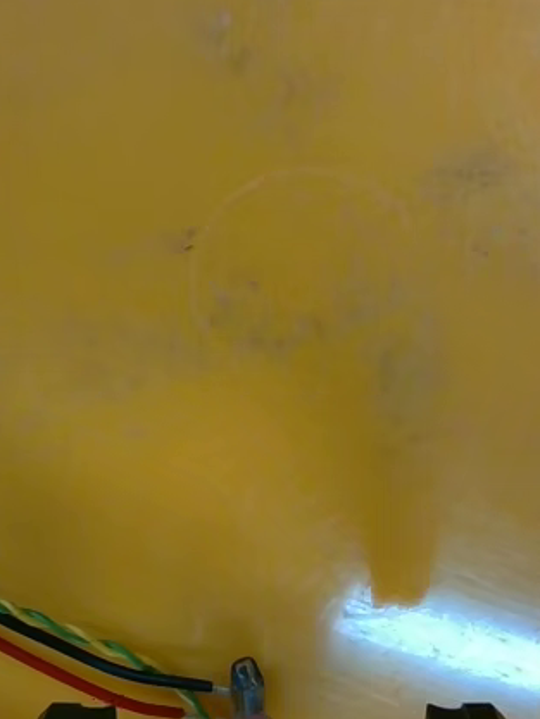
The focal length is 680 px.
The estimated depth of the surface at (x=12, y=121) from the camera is nine centimetres.
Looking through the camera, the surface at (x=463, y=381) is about ten centimetres away.
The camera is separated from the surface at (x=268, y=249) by nine centimetres.
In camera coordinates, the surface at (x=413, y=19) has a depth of eight centimetres.
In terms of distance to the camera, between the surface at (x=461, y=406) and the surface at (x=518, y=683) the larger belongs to the surface at (x=518, y=683).
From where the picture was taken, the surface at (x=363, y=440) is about ten centimetres away.
